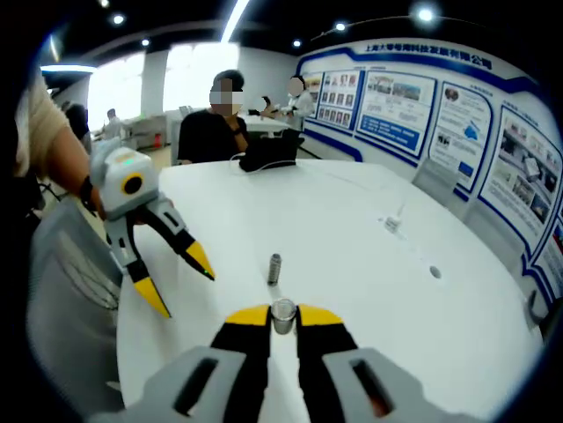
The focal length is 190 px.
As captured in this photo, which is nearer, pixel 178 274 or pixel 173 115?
pixel 178 274

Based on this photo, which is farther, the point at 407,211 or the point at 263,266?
the point at 407,211

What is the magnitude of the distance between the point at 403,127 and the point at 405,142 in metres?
0.198

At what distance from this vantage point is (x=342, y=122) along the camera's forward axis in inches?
108.52

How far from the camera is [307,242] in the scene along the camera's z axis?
0.351m

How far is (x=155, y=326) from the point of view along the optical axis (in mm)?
166

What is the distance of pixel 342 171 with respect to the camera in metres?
0.762

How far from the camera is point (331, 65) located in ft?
8.451

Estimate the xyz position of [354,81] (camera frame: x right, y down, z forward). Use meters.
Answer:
(1.122, -2.208, 2.230)

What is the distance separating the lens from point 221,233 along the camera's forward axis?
1.104ft

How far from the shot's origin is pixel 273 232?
362 mm

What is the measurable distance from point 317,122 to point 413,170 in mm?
2307

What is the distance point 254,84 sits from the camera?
3584 mm

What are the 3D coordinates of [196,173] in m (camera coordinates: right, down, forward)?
(-0.295, -0.153, 0.561)

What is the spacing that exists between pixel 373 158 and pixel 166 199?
271.6cm

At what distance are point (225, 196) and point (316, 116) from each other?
3.661 m

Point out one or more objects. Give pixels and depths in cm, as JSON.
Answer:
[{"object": "spring", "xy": [283, 314], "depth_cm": 10.9}]

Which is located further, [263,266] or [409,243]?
[409,243]
